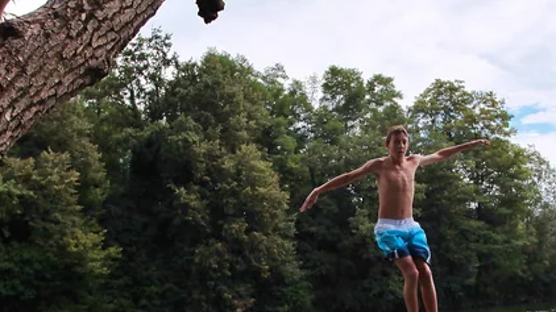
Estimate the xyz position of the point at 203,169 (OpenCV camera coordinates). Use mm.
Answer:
(-3693, 653, 37733)

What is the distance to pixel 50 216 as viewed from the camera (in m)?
33.2

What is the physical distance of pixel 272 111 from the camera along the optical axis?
5054cm

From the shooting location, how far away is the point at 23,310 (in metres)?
33.8

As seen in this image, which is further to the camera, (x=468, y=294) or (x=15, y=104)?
(x=468, y=294)

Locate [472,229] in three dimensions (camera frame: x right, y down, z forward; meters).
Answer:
(11.35, 4.34, 45.91)

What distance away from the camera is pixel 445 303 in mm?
46483

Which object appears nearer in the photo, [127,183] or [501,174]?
[127,183]

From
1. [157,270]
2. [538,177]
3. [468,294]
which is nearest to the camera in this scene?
[157,270]

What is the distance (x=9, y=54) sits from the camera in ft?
7.31

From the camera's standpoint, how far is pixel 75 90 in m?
2.48

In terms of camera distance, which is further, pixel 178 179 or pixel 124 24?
pixel 178 179

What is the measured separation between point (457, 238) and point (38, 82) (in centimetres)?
4504

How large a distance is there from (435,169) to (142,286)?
18.9 metres

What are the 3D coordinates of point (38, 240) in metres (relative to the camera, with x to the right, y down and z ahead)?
(-10.61, 3.74, 33.32)

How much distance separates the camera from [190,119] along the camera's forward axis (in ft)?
128

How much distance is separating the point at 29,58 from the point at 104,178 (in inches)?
1416

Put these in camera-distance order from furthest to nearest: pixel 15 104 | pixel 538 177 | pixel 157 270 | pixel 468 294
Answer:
pixel 538 177 → pixel 468 294 → pixel 157 270 → pixel 15 104

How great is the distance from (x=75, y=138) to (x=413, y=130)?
2236 cm

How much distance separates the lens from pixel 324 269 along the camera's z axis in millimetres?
42112

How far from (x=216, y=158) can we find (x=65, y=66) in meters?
35.8

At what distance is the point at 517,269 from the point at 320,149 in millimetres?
13831

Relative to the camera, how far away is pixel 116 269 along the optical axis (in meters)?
37.1
